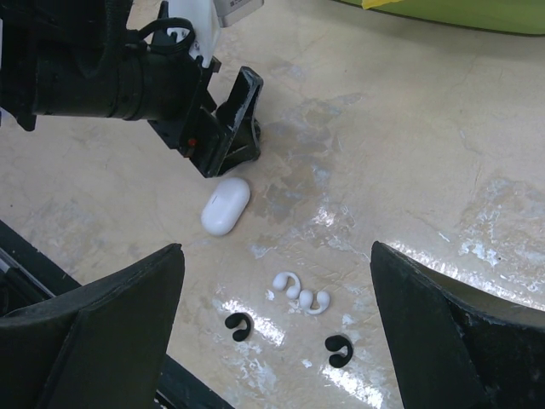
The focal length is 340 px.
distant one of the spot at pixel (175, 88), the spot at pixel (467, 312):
The spot at pixel (175, 88)
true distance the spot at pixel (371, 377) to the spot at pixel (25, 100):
0.32 metres
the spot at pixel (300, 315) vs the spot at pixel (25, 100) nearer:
The spot at pixel (25, 100)
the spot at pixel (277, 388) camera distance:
0.30 metres
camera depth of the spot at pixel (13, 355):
0.05 metres
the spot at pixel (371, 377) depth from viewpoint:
0.28 metres
